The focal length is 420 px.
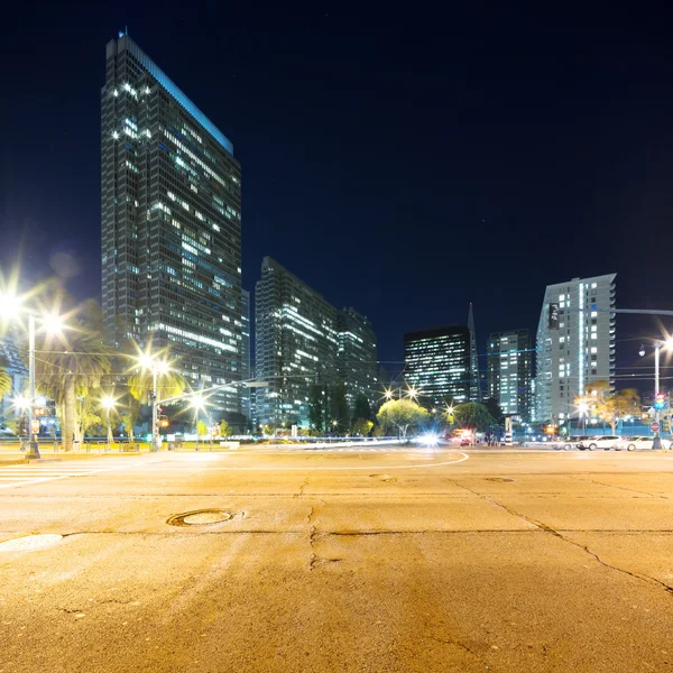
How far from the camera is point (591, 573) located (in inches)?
226

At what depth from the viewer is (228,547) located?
6938 millimetres

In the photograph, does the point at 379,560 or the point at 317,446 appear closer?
the point at 379,560

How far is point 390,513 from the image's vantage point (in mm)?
9375

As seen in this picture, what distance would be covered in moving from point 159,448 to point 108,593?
38.3m

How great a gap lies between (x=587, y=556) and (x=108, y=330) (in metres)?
50.4

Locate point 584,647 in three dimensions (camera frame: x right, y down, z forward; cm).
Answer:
(232, 291, 390)

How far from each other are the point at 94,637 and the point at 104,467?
18.8 meters

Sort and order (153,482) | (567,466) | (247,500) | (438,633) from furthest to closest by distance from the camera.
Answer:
(567,466), (153,482), (247,500), (438,633)

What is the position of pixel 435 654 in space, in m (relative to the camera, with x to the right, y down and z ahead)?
(0.89, 2.87, 3.76)

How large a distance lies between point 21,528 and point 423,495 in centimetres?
930

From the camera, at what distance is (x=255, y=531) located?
7.94m

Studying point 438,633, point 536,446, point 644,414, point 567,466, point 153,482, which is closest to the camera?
point 438,633

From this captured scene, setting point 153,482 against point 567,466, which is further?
point 567,466

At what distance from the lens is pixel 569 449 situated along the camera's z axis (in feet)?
132

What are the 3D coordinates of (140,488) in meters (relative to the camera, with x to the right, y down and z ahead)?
(-6.22, 4.83, 13.27)

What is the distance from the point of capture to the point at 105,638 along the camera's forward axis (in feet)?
13.6

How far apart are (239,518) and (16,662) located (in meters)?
5.34

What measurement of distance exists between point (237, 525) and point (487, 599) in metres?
5.15

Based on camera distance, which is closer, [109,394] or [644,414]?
[109,394]

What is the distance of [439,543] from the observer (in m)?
7.09

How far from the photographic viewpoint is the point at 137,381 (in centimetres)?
4344

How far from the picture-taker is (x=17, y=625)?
14.6ft
